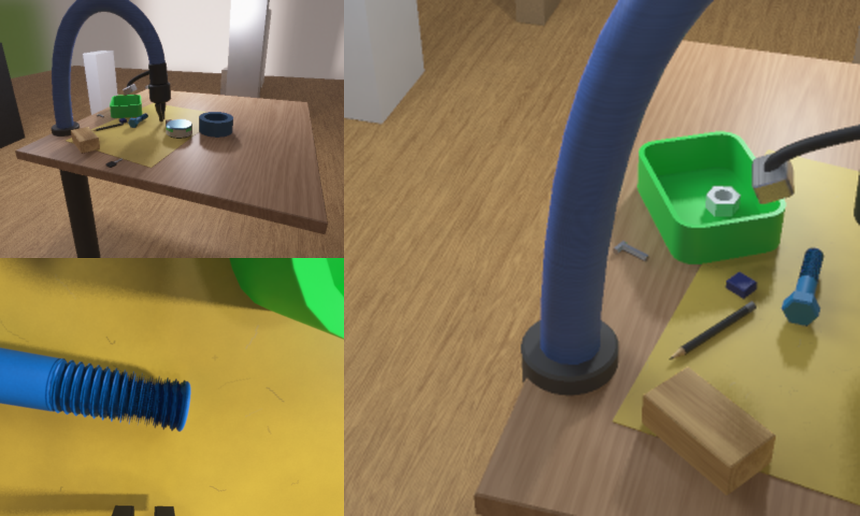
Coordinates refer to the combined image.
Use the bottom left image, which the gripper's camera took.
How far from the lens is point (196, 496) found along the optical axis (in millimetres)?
138

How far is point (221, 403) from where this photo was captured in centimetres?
11.4

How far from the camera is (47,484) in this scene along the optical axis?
132mm

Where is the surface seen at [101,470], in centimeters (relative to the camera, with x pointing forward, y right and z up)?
(12.9, -3.6, -4.3)

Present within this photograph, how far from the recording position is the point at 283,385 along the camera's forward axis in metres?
0.111

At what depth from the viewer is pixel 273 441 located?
4.86 inches

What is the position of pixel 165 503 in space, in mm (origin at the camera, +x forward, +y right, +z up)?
(139, -3, -64)

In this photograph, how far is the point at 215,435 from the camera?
12.1 cm

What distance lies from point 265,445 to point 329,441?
0.100 feet

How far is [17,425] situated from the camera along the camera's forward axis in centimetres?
11.6

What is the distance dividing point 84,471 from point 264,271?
11.8cm

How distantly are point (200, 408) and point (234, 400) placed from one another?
1.6cm

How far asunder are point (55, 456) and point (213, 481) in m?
0.082

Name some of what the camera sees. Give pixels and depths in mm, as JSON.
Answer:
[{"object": "bolt", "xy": [63, 385], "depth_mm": 84}]

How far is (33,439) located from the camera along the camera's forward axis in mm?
120
